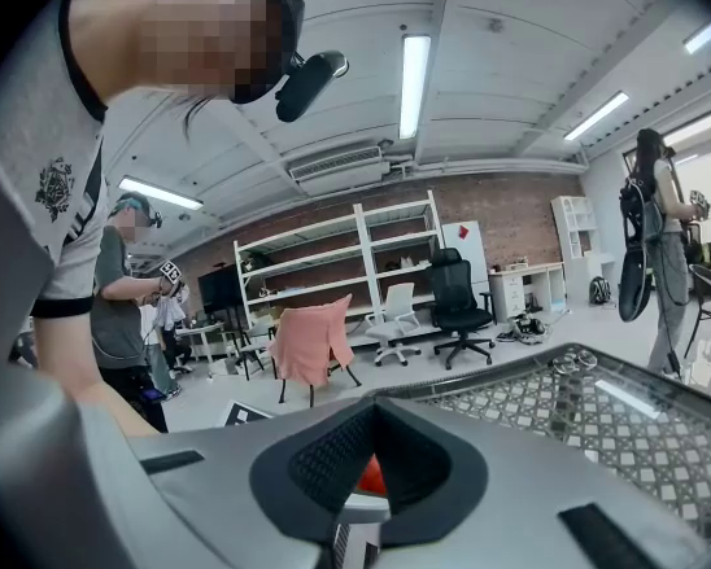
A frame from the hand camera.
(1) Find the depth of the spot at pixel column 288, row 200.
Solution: about 279.5 centimetres
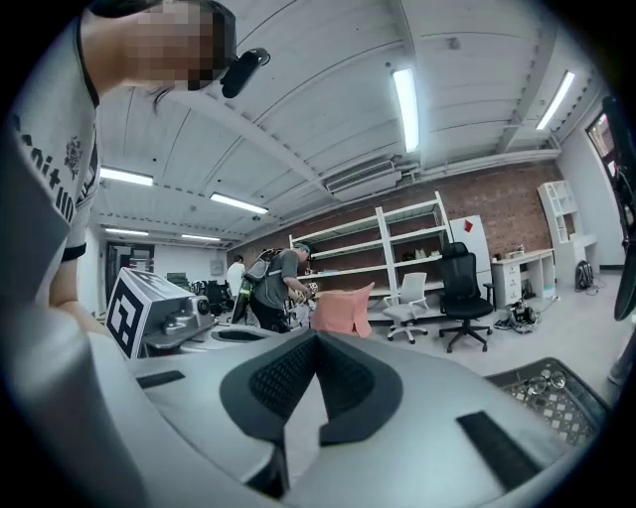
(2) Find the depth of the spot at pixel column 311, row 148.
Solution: about 165.2 centimetres
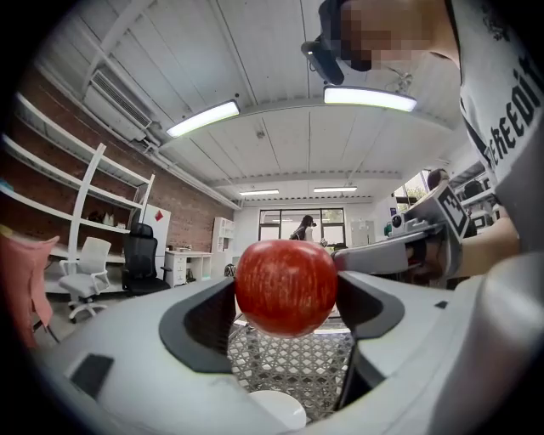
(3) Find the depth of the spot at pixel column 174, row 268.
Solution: about 172.4 centimetres
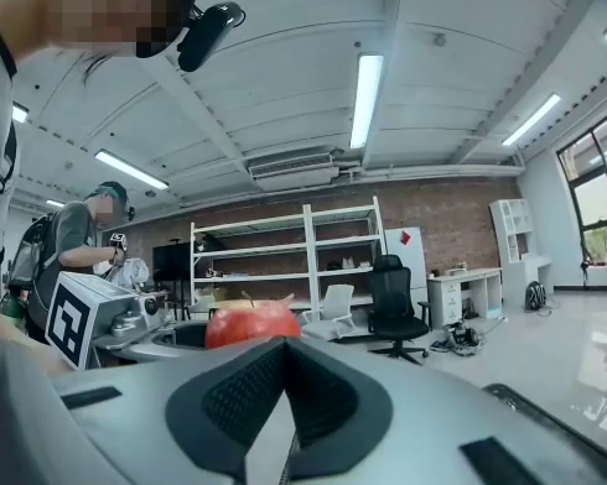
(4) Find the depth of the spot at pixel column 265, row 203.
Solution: about 285.4 centimetres
